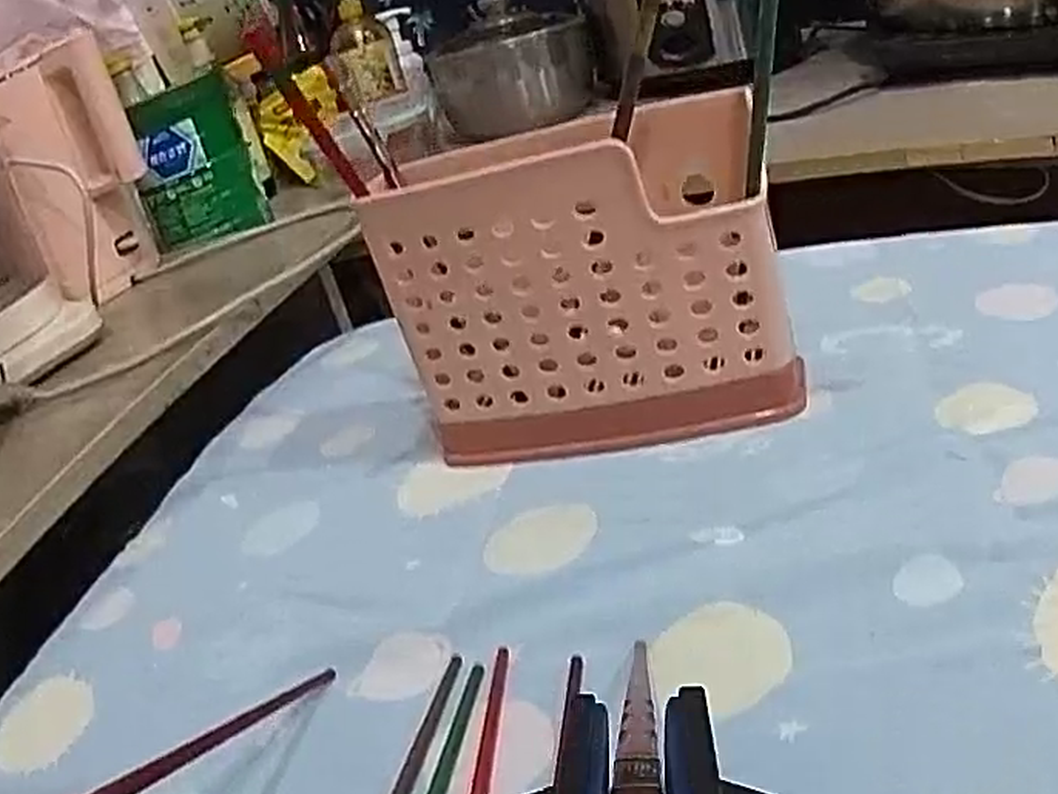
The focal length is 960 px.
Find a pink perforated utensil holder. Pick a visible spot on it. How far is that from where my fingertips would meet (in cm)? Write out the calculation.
Where the fingertips would meet: at (646, 754), depth ≈ 12.9 cm
Pink perforated utensil holder: at (585, 292), depth ≈ 41.4 cm
Ahead = object depth - fingertip depth = 41.4 - 12.9 = 28.5 cm
Right of the fingertips ≈ -2.5 cm
Down from the fingertips ≈ -12.3 cm
Straight-line distance = sqrt(ahead^2 + right^2 + down^2) = sqrt(28.5^2 + (-2.5)^2 + (-12.3)^2) = 31.1 cm
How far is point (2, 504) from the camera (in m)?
0.444
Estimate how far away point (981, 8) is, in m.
0.774
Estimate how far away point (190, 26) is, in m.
0.941
